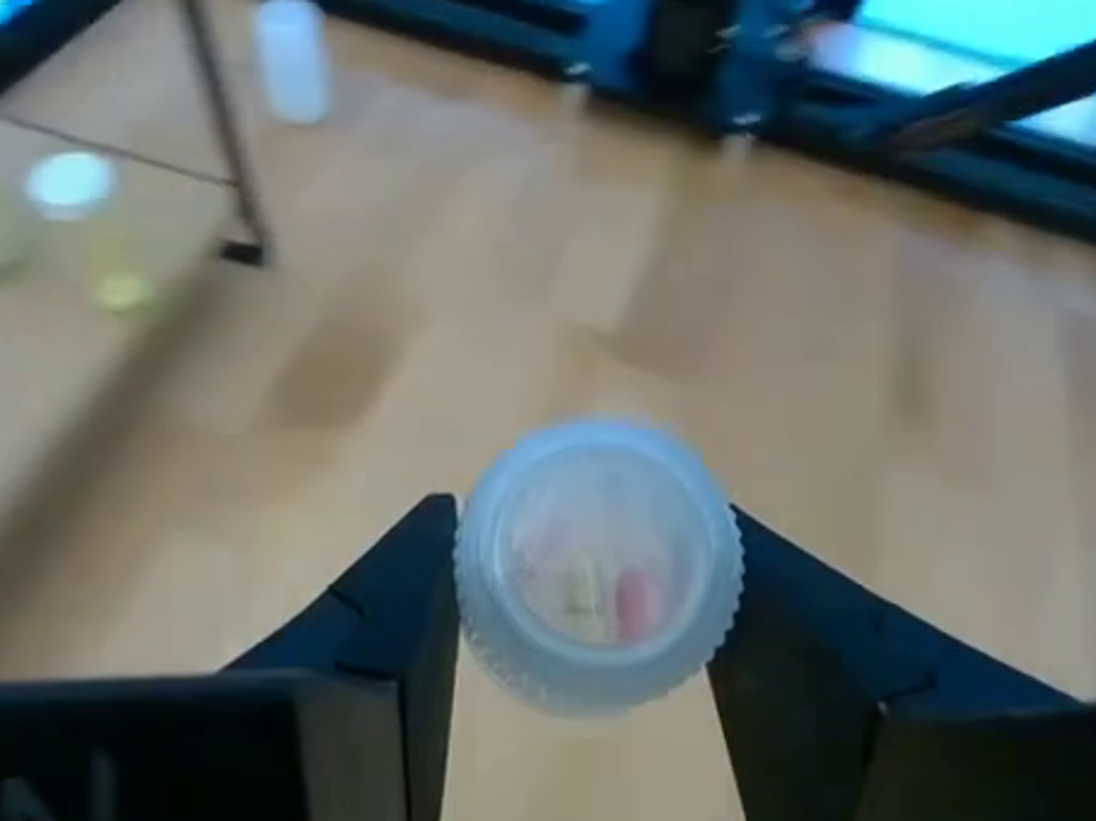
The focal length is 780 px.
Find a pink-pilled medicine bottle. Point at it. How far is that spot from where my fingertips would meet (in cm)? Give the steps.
Where the fingertips would meet: at (593, 545), depth ≈ 11.0 cm
Pink-pilled medicine bottle: at (597, 566), depth ≈ 8.7 cm
Forward = object depth - fingertip depth = 8.7 - 11.0 = -2.3 cm
Right of the fingertips ≈ -0.2 cm
Down from the fingertips ≈ -0.1 cm
Straight-line distance = √(forward² + right² + down²) = √((-2.3)² + (-0.2)² + (-0.1)²) = 2.3 cm
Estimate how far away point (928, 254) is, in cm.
45.8
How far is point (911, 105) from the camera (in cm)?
47.0
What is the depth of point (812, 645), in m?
0.068
